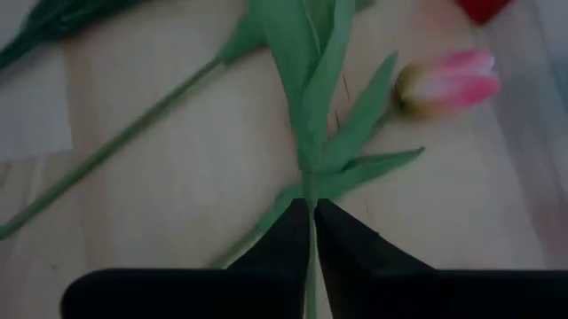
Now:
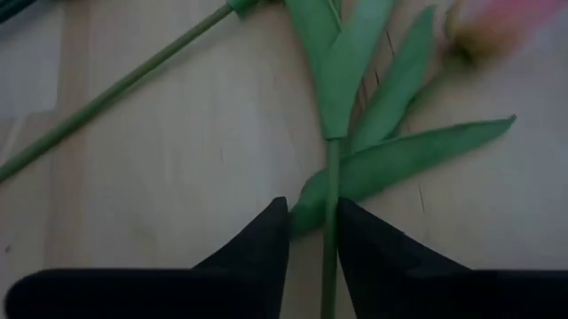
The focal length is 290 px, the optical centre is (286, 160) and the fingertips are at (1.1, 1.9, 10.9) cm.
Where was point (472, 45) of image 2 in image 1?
[411, 104]
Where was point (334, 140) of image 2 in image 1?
[313, 173]
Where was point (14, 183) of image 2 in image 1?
[49, 213]
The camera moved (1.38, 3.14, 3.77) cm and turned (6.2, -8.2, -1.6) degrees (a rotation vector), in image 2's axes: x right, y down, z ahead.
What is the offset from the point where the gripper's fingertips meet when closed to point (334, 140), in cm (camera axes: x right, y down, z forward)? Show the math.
In image 1: (313, 173)
Lens distortion: small
Without the rotation = (313, 173) rotated by (-6.2, 8.2, 1.6) degrees = (355, 207)
Disparity in y = 207 − 140 = 67 px
Pixels from centre = 207 − 160 = 47 px
Depth = (focal length × move down − pixels from centre × move ahead) / disparity = (290 × 3.14 − 47 × 3.77) / 67 = (910.6 − 177.19) / 67 = 733.41 / 67 = 10.9 cm
Right of the camera = (x − centre x) × depth / focal length = (334 − 286) × 10.9 / 290 = 1.8 cm
Down from the camera = (y − centre y) × depth / focal length = (140 − 160) × 10.9 / 290 = -0.8 cm
From the fingertips = (right, down, depth) − fingertips = (1.8, -0.8, 10.9) − (1.1, 1.9, 10.9) = (0.7, -2.7, 0.0) cm
Would closing now pinch that exact spot? no
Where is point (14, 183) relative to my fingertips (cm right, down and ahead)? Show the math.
In image 1: (49, 213)
Lens distortion: small
Without the rotation = (49, 213) rotated by (-6.2, 8.2, 1.6) degrees = (105, 234)
Disparity in x = 105 − 14 = 91 px
Pixels from centre = 105 − 286 = -181 px
Depth = (focal length × move right − pixels from centre × move ahead) / disparity = (290 × 1.38 − (-181) × 3.77) / 91 = (400.2 − (-682.37)) / 91 = 1082.57 / 91 = 11.9 cm
Right of the camera = (x − centre x) × depth / focal length = (14 − 286) × 11.9 / 290 = -11.2 cm
Down from the camera = (y − centre y) × depth / focal length = (183 − 160) × 11.9 / 290 = 0.9 cm
From the fingertips = (right, down, depth) − fingertips = (-11.2, 0.9, 11.9) − (1.1, 1.9, 10.9) = (-12.3, -1.0, 1.0) cm
Would closing now pinch that exact spot? no
